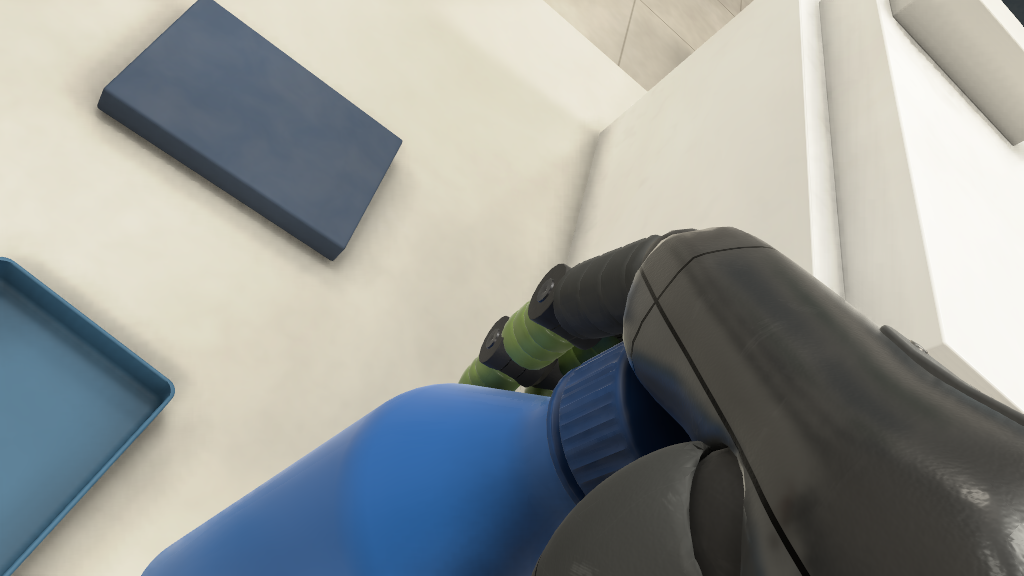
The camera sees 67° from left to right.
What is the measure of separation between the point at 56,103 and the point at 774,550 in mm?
652

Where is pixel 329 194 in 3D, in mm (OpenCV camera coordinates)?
(-160, -82, 675)

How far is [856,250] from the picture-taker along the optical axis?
0.54 metres

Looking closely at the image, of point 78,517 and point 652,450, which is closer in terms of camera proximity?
point 652,450

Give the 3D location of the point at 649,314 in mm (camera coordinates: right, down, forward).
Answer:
(23, 4, 127)

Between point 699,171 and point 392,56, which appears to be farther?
point 392,56

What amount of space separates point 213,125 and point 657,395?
595 mm

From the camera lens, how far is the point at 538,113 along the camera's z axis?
0.98 m

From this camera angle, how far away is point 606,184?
2.986 feet

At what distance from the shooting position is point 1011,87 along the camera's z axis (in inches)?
28.81

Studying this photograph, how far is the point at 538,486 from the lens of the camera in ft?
0.48

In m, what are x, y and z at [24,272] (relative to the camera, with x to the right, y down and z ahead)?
(-0.311, -0.010, 0.490)

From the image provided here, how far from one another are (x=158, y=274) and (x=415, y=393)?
0.46m

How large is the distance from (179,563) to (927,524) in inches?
10.04

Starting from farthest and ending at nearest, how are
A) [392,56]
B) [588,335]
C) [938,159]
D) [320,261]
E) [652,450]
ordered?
[392,56] → [320,261] → [938,159] → [588,335] → [652,450]

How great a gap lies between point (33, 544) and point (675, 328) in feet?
1.47

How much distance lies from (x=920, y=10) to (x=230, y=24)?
627mm

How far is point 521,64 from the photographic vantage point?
1.00 m

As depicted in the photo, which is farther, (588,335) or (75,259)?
(75,259)

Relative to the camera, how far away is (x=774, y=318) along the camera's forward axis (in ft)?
0.35

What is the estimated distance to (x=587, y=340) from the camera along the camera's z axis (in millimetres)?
183

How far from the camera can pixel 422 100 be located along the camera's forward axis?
84.9 cm

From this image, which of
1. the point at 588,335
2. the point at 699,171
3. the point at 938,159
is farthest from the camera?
the point at 699,171
